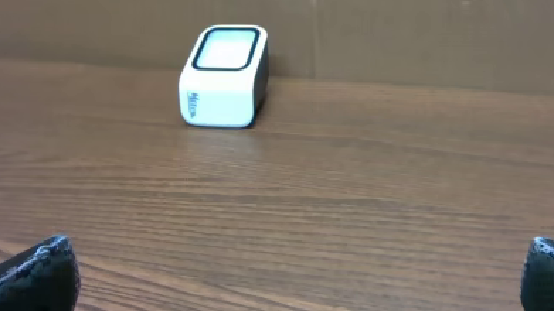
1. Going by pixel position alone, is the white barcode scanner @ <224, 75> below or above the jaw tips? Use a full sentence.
In the 2D image, the white barcode scanner @ <224, 75> is above the jaw tips.
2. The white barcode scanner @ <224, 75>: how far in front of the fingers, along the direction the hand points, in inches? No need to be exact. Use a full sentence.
Counting only the direction the gripper points, the white barcode scanner @ <224, 75> is ahead of the jaw tips by 16 inches.
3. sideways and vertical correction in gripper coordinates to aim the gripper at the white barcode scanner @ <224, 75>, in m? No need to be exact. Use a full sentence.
It's 0.09 meters left and 0.13 meters down in the gripper's frame.
